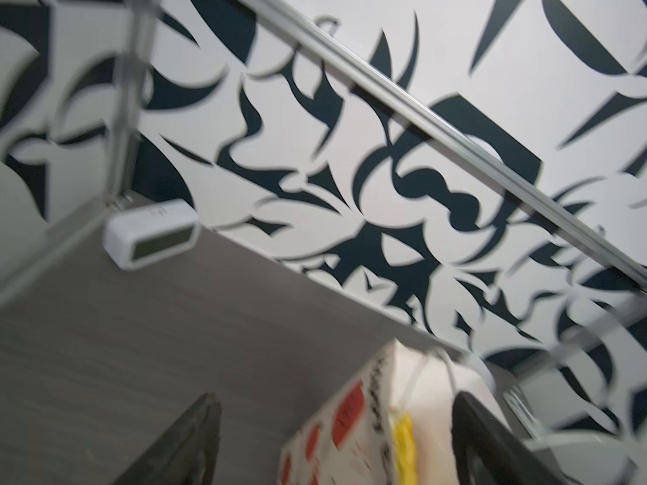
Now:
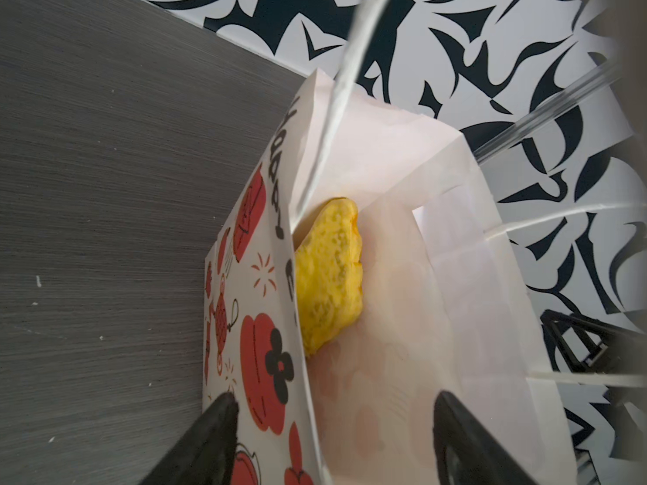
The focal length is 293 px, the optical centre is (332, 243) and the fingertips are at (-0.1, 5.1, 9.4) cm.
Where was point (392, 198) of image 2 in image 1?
[437, 416]
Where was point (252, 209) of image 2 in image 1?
[351, 412]
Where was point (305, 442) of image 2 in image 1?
out of view
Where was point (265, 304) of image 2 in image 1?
[361, 482]
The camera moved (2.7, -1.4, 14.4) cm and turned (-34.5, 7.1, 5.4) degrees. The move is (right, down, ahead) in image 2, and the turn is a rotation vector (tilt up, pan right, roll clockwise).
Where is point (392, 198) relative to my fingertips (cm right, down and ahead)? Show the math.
Match in image 1: (437, 416)
Lens distortion: small, but non-square pixels can throw off triangulation
Depth ~ 24.1 cm
Right of the camera ~ 4.9 cm
Down from the camera ~ -3.5 cm
Offset = (right, down, depth) - fingertips = (4.9, -3.5, 24.1) - (-0.1, 5.1, 9.4) = (5.0, -8.6, 14.7) cm
Between the fingers? no
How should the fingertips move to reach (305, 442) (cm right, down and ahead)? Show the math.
Match in image 1: out of view, so can't triangulate
Depth ~ 12.0 cm
Right of the camera ~ -1.1 cm
Down from the camera ~ 7.7 cm
Offset = (right, down, depth) - fingertips = (-1.1, 7.7, 12.0) - (-0.1, 5.1, 9.4) = (-1.0, 2.6, 2.6) cm
Between the fingers? no
